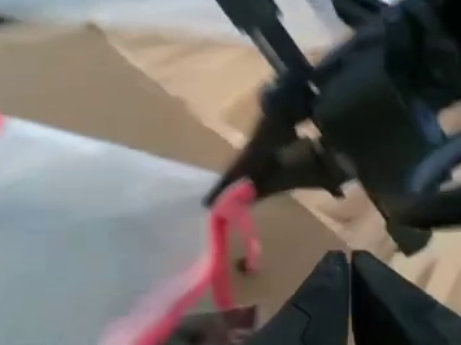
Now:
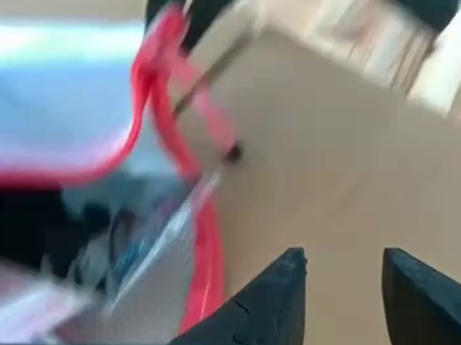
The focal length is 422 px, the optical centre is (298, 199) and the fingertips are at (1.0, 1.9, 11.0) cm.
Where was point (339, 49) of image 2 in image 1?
[336, 225]
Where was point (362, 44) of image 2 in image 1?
[350, 227]
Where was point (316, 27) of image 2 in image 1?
[317, 207]
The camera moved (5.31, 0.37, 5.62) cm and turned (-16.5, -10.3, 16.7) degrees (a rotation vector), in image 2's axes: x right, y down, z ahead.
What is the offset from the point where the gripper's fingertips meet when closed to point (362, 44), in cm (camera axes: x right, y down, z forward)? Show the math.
Match in image 1: (350, 227)
Lens distortion: small
Without the rotation = (350, 227) rotated by (16.5, 10.3, -16.7) degrees = (420, 75)
Parallax in x = 420 - 362 = 58 px
Pixels from centre = 420 - 298 = 122 px
Depth = (focal length * move right - pixels from centre * move ahead) / parallax = (422 * 5.31 - 122 * 5.62) / 58 = (2240.82 - 685.64) / 58 = 1555.18 / 58 = 26.8 cm
Right of the camera = (x - centre x) * depth / focal length = (362 - 298) * 26.8 / 422 = 4.1 cm
Down from the camera = (y - centre y) * depth / focal length = (44 - 199) * 26.8 / 422 = -9.8 cm
Offset = (right, down, depth) - fingertips = (4.1, -9.8, 26.8) - (1.0, 1.9, 11.0) = (3.1, -11.7, 15.8) cm
Would closing now pinch that exact spot? no
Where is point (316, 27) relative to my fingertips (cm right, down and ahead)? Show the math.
Match in image 1: (317, 207)
Lens distortion: small
Without the rotation = (317, 207) rotated by (16.5, 10.3, -16.7) degrees = (379, 65)
Parallax in x = 379 - 316 = 63 px
Pixels from centre = 379 - 298 = 81 px
Depth = (focal length * move right - pixels from centre * move ahead) / parallax = (422 * 5.31 - 81 * 5.62) / 63 = (2240.82 - 455.22) / 63 = 1785.6 / 63 = 28.3 cm
Right of the camera = (x - centre x) * depth / focal length = (316 - 298) * 28.3 / 422 = 1.2 cm
Down from the camera = (y - centre y) * depth / focal length = (27 - 199) * 28.3 / 422 = -11.5 cm
Offset = (right, down, depth) - fingertips = (1.2, -11.5, 28.3) - (1.0, 1.9, 11.0) = (0.2, -13.4, 17.3) cm
Would closing now pinch that exact spot? no
